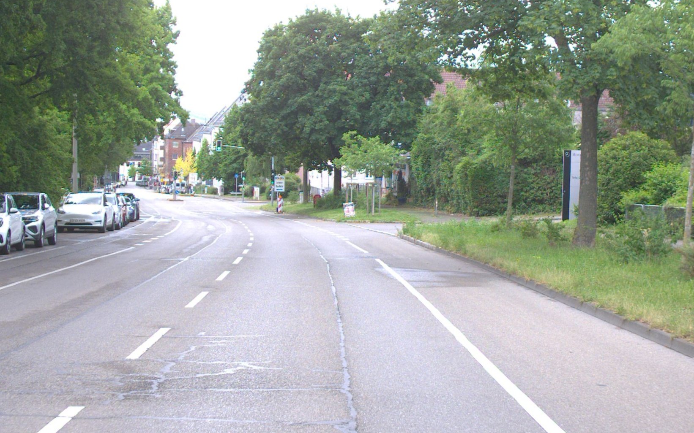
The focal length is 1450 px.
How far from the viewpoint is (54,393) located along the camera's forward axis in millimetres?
11209

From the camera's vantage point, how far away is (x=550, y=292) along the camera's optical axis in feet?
75.9

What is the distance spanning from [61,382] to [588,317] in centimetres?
899

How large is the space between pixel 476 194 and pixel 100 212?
91.3 ft

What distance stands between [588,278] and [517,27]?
22.9ft

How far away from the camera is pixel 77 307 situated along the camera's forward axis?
19.3m

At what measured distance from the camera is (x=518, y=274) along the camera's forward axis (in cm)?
2708

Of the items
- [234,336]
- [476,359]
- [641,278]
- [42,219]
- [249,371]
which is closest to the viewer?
[249,371]

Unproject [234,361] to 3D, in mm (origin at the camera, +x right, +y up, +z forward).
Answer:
(-1042, -1342, 13430)

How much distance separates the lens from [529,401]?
1097cm

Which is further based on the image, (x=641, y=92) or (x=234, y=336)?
(x=641, y=92)

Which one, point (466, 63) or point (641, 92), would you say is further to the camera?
point (466, 63)

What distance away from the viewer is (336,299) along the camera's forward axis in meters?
21.4

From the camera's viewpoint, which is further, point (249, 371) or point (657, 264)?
point (657, 264)

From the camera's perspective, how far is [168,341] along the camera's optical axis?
15.1 metres

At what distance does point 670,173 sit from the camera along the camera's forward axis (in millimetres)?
45652

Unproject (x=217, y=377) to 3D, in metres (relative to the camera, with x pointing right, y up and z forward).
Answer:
(-1.10, -1.35, 12.26)

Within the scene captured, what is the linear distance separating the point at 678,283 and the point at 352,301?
15.5ft

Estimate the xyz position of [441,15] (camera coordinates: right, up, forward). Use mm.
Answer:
(1936, 4121, 29806)

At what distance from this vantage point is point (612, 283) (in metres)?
21.8

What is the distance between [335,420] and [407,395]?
56.8 inches

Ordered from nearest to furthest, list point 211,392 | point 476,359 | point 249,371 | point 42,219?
1. point 211,392
2. point 249,371
3. point 476,359
4. point 42,219

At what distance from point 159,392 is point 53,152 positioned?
50.9 meters
